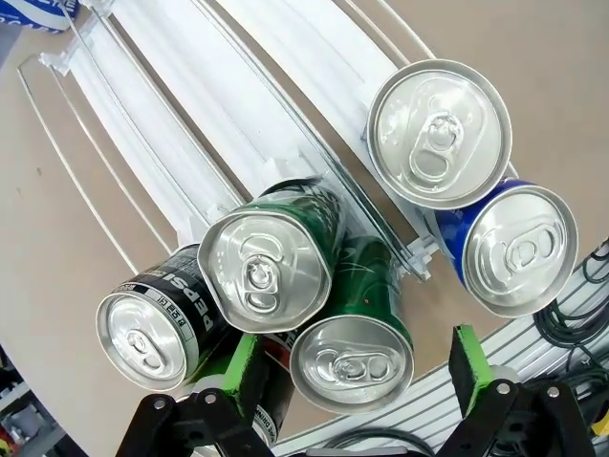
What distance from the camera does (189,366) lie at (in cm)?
14.1

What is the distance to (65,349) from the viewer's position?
365 mm

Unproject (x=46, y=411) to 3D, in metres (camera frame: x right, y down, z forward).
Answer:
(-2.030, 1.431, 1.883)

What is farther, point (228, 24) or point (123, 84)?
point (123, 84)

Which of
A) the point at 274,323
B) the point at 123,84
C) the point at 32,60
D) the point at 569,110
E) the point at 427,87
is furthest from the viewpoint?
the point at 32,60

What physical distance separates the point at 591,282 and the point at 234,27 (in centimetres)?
52.0

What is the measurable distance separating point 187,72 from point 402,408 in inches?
20.13

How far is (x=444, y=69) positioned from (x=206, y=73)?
0.672ft

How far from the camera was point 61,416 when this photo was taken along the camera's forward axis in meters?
0.42

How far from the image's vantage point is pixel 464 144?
106mm

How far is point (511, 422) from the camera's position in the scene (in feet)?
0.26

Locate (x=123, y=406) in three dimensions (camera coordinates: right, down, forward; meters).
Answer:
(-0.236, 0.232, 0.366)

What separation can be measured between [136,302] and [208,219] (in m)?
0.14

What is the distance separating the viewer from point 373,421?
0.47 meters

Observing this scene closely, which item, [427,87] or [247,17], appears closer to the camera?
[427,87]

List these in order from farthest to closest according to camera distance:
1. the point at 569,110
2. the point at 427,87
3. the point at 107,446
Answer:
the point at 107,446 > the point at 569,110 > the point at 427,87

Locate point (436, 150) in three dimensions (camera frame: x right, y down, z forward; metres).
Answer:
(0.044, -0.026, 0.108)

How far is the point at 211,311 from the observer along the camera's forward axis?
16.2 centimetres

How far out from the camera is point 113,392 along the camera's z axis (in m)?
0.36

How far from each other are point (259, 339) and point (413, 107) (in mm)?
108

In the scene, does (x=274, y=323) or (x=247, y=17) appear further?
(x=247, y=17)

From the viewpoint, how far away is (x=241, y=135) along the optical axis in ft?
0.84

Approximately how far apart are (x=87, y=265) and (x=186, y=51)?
0.795 ft
